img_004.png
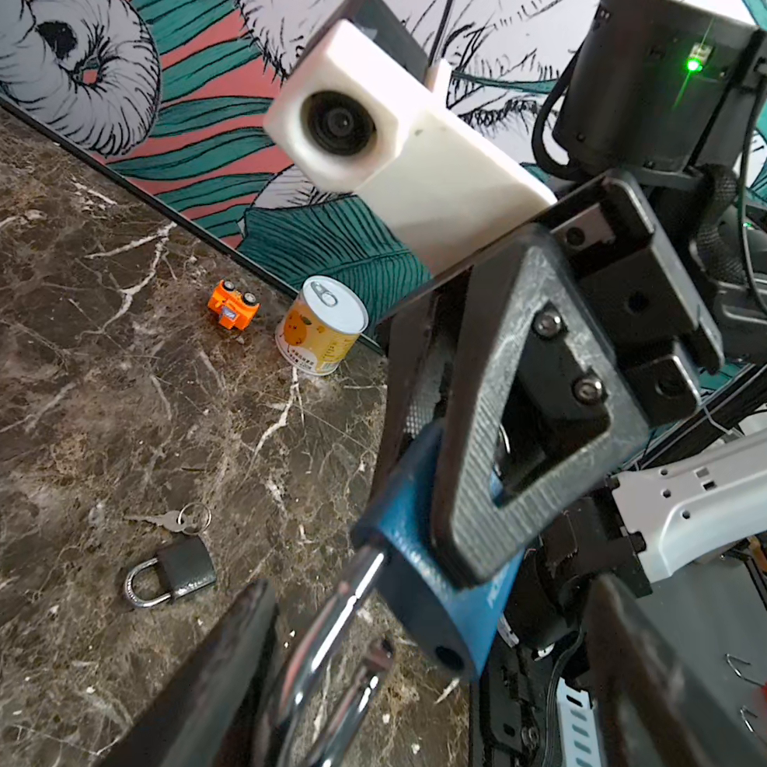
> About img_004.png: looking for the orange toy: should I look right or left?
left
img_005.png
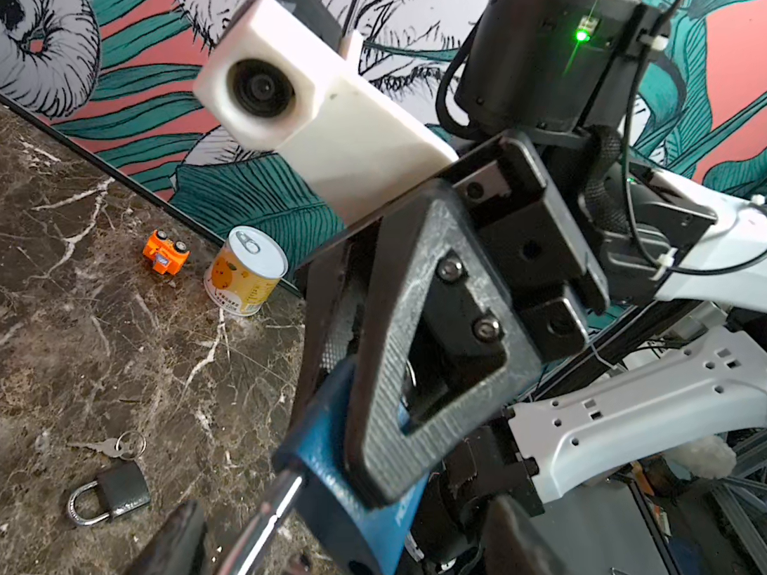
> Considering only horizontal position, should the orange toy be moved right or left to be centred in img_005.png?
right
